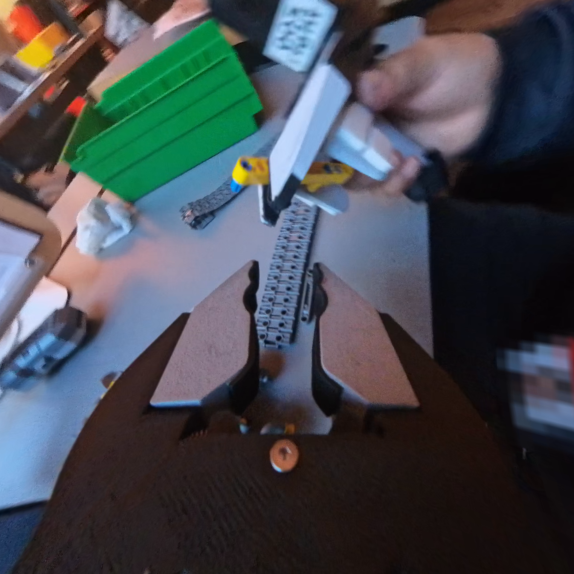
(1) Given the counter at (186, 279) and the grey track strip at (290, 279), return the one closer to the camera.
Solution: grey track strip
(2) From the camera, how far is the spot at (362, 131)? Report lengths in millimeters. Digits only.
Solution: 121
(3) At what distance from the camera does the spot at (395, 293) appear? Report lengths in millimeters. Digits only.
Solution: 202
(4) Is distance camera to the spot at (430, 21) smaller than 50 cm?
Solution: No
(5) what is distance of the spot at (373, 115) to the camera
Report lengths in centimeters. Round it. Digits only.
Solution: 14
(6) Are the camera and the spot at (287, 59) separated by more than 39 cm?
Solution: No
